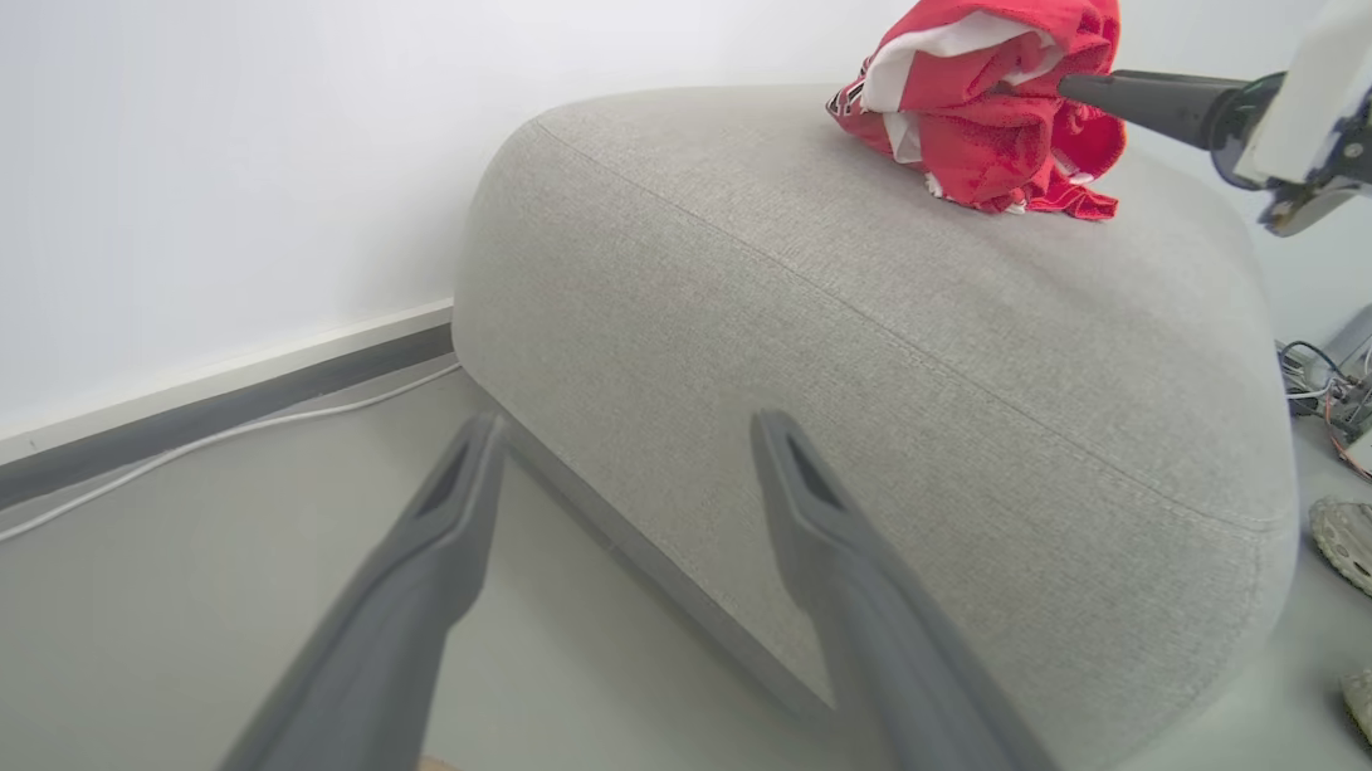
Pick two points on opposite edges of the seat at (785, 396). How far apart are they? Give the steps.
True size ≈ 54.7 cm
Edge pixels: (453, 319), (1298, 515)
Size in the image = √((1298 − 453)² + (515 − 319)²) = 867 px
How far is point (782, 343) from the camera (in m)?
0.339
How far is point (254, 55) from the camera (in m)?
0.424
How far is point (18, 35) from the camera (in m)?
0.326
